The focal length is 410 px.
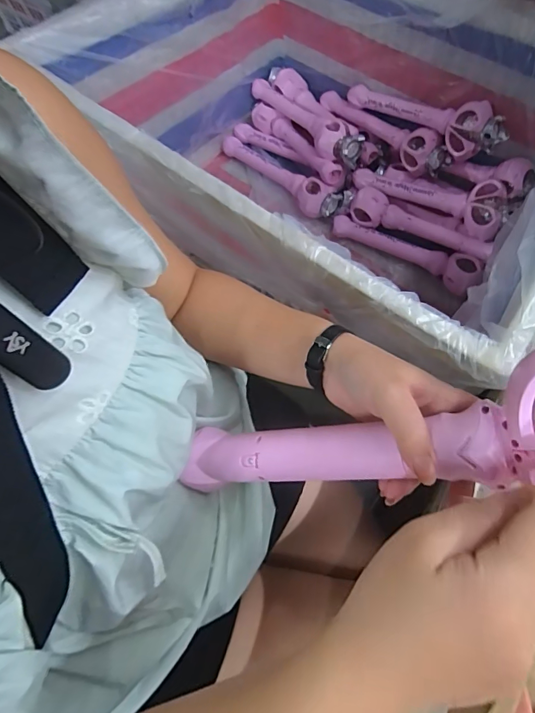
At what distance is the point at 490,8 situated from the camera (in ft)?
1.813

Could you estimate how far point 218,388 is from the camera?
417mm

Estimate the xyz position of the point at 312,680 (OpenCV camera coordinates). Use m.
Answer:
(0.023, 0.132, 0.203)

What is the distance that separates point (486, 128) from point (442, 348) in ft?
1.857

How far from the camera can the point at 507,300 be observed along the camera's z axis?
16.10 inches

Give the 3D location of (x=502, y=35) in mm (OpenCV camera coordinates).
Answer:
(398, -548, 563)

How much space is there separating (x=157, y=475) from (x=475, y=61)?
829 mm

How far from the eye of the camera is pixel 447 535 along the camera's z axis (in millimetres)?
193

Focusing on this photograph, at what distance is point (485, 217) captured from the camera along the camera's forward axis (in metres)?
0.699

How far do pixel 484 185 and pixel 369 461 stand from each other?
681mm

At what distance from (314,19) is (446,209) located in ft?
1.662

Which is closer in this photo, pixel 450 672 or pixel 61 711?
pixel 450 672

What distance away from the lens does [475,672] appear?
0.180 m

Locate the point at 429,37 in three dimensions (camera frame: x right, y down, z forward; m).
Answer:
(0.300, -0.598, 0.640)

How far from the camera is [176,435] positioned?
30.0cm

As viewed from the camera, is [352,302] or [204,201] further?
[204,201]

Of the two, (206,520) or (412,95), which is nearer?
(206,520)

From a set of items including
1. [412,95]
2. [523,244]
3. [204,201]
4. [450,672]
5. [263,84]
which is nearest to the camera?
[450,672]

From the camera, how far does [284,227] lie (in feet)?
1.415

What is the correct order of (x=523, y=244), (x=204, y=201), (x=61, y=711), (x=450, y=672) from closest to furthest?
(x=450, y=672)
(x=61, y=711)
(x=523, y=244)
(x=204, y=201)

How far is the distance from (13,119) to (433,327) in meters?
0.336

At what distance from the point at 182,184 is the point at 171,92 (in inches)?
19.08

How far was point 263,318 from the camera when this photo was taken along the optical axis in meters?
0.352
